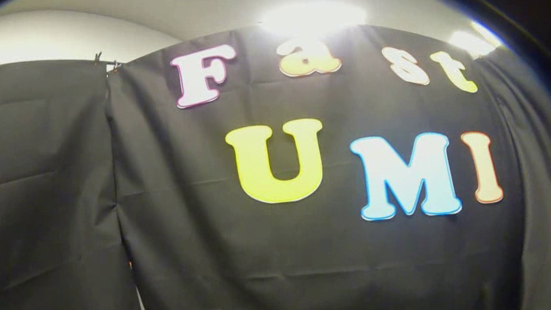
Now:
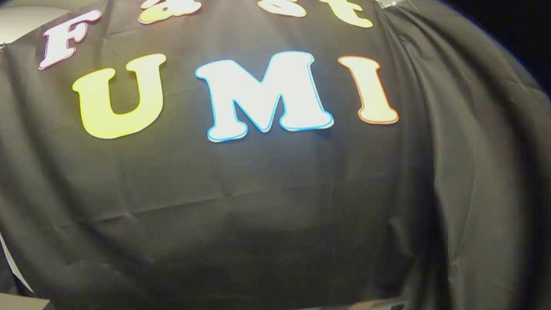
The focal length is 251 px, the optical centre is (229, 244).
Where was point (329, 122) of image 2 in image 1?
[458, 207]
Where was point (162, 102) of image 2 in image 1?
[322, 174]
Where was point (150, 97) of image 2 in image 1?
[310, 167]
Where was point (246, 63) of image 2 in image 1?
[393, 142]
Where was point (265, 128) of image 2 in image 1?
[409, 211]
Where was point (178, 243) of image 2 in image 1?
[322, 304]
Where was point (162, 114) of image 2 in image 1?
[321, 186]
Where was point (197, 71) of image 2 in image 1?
[352, 145]
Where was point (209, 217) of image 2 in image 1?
[354, 284]
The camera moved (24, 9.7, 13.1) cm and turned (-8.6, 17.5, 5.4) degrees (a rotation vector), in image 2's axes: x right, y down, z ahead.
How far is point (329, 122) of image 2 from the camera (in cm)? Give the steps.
Match in image 1: (458, 207)
Lens distortion: too large to triangulate
Depth by eye ~ 60.6 cm
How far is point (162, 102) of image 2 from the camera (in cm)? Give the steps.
Match in image 1: (322, 174)
Lens distortion: too large to triangulate
Depth by eye ~ 61.6 cm
